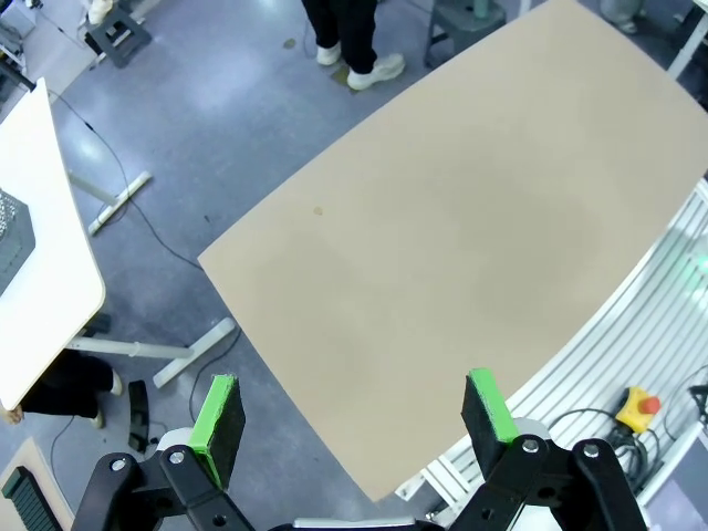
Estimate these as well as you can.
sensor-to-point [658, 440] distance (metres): 0.670
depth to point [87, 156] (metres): 2.161
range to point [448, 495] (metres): 0.739
